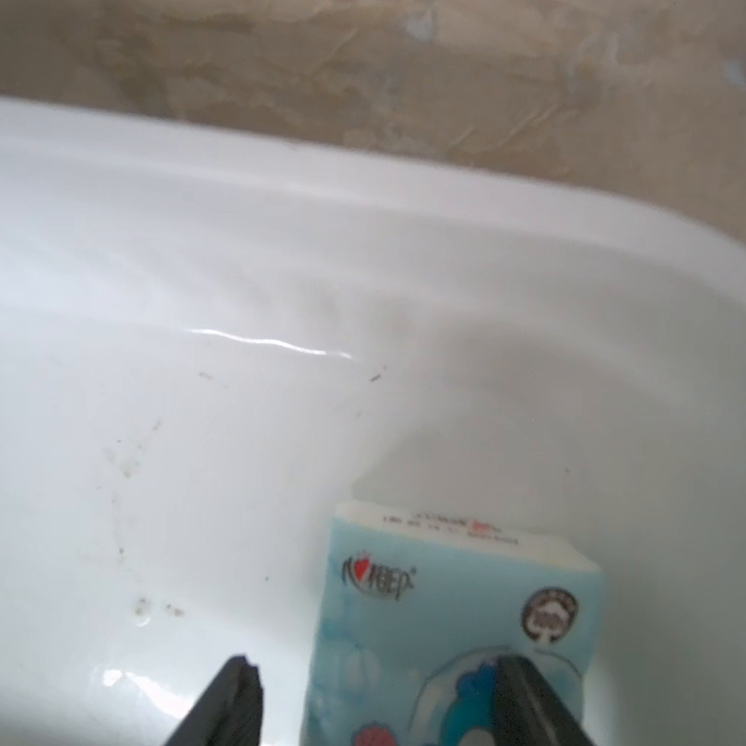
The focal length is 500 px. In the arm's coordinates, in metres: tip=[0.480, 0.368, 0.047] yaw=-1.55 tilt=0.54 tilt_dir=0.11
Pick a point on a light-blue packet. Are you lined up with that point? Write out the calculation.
Light-blue packet: at (446, 590)
Going straight down, the gripper lands at: (379, 690)
Error right in the image ≈ 0.012 m
Error up in the image ≈ 0.019 m
Image right, in the arm's axes = (cos(yaw), sin(yaw)) = (cos(-1.55), sin(-1.55)) = (0.021, -1.000)
Image up, in the arm's axes = (-sin(yaw), cos(yaw)) = (1.000, 0.021)
Move = error right × image right + error up × image up = 0.012 × (0.021, -1.000) + 0.019 × (1.000, 0.021) = (0.019, -0.012) m
Target = tip + move = (0.480, 0.368) + (0.019, -0.012) = (0.499, 0.356) m
Distance to move = √(0.019² + (-0.012)²) = 0.022 m
Lined up (within 0.02 m)? 0.022 ≥ 0.02, so no
